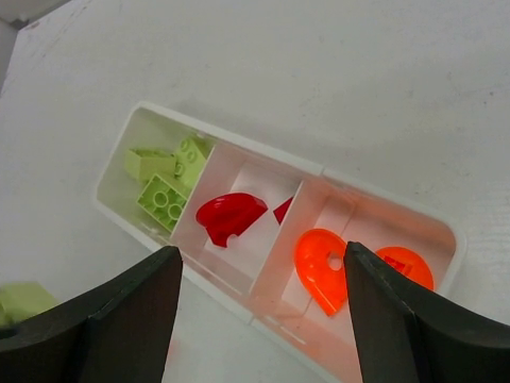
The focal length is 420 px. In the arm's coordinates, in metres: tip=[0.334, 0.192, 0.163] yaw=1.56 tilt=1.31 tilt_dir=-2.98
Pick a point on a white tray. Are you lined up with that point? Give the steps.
White tray: pixel (346, 214)
Spot straight below the gripper: (392, 302)
Gap right in the picture ≈ -0.023 m
Gap up in the picture ≈ 0.060 m
Picture right, in the arm's axes = (cos(yaw), sin(yaw)) = (cos(1.56), sin(1.56)) = (0.011, 1.000)
Picture up, in the arm's axes = (-sin(yaw), cos(yaw)) = (-1.000, 0.011)
Move = gap right × picture right + gap up × picture up = -0.023 × (0.011, 1.000) + 0.060 × (-1.000, 0.011) = (-0.060, -0.022) m
Target = tip + move = (0.334, 0.192) + (-0.060, -0.022) = (0.274, 0.170) m
Distance to move = √((-0.060)² + (-0.022)²) = 0.064 m
Lined up (within 0.02 m)? 0.064 ≥ 0.02, so no
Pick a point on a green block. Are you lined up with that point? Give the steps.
Green block: pixel (163, 198)
Spot straight below the gripper: (392, 302)
Gap right in the picture ≈ -0.168 m
Gap up in the picture ≈ 0.093 m
Picture right, in the arm's axes = (cos(yaw), sin(yaw)) = (cos(1.56), sin(1.56)) = (0.011, 1.000)
Picture up, in the arm's axes = (-sin(yaw), cos(yaw)) = (-1.000, 0.011)
Move = gap right × picture right + gap up × picture up = -0.168 × (0.011, 1.000) + 0.093 × (-1.000, 0.011) = (-0.095, -0.167) m
Target = tip + move = (0.334, 0.192) + (-0.095, -0.167) = (0.239, 0.025) m
Distance to move = √((-0.095)² + (-0.167)²) = 0.192 m
Lined up (within 0.02 m)? 0.192 ≥ 0.02, so no
